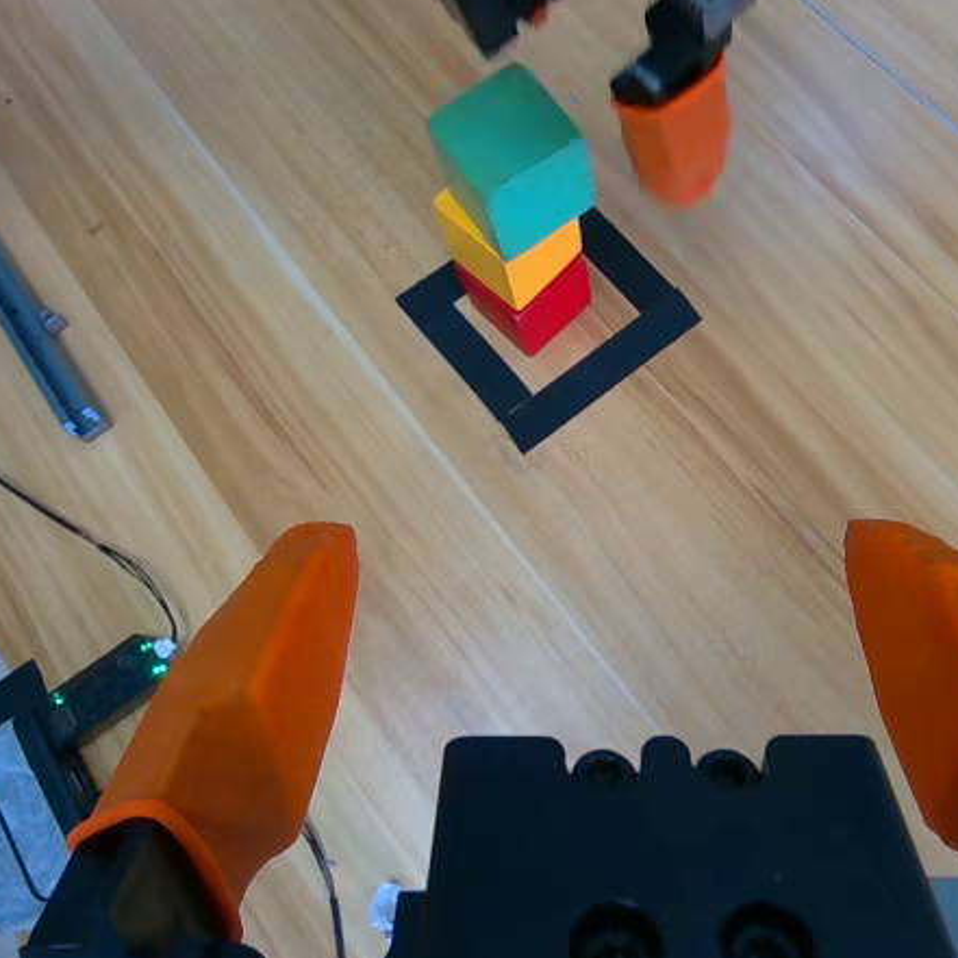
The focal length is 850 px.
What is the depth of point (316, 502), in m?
0.381
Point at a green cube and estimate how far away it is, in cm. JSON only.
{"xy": [513, 155], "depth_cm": 27.8}
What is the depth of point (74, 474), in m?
0.397
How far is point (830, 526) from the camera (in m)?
0.357
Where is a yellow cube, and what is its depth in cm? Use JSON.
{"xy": [518, 279], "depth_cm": 32.8}
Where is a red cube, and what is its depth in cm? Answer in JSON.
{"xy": [565, 296], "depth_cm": 36.5}
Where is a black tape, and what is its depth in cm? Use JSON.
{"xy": [533, 416], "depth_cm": 38.2}
